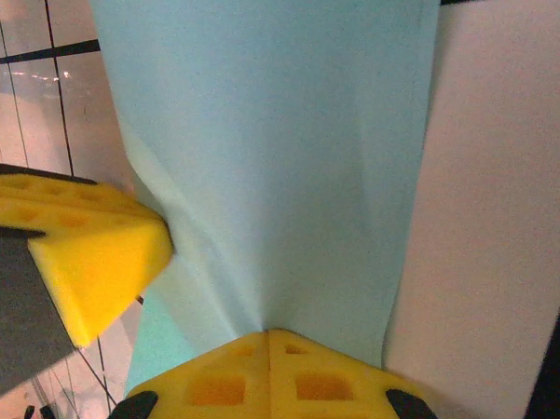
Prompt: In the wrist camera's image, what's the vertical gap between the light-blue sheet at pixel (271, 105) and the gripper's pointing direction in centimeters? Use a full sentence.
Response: The gripper's vertical error to the light-blue sheet, expressed in its own frame, is 6.0 cm up.

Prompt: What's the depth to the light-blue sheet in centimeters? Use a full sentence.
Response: The z-distance from the camera to the light-blue sheet is 6.8 cm.

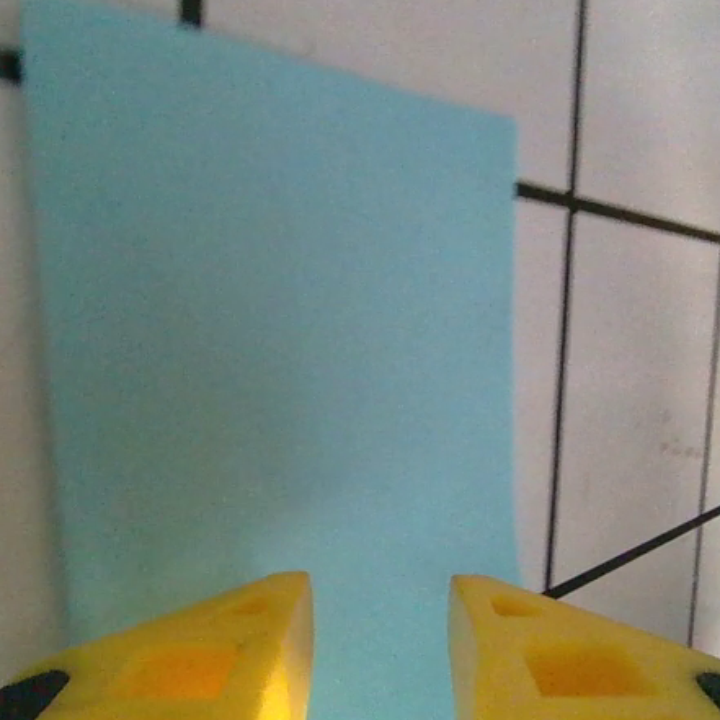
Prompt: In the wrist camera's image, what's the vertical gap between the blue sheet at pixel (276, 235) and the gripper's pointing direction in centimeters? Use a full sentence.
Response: The gripper's vertical error to the blue sheet, expressed in its own frame, is 4.6 cm up.

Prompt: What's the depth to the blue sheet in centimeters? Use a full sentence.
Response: The z-distance from the camera to the blue sheet is 10.2 cm.

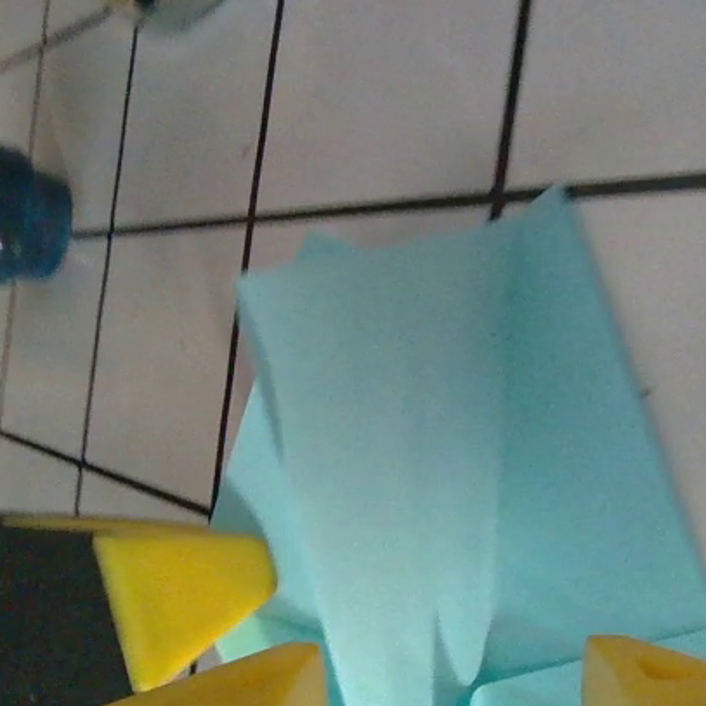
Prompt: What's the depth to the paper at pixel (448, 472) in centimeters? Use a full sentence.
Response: The z-distance from the camera to the paper at pixel (448, 472) is 16.2 cm.

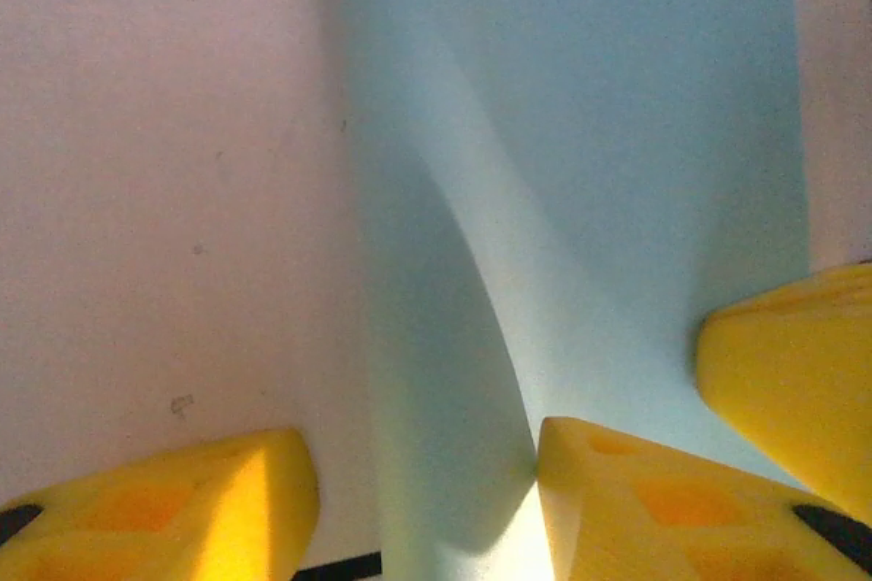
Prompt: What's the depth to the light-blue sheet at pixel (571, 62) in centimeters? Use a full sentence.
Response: The z-distance from the camera to the light-blue sheet is 9.2 cm.

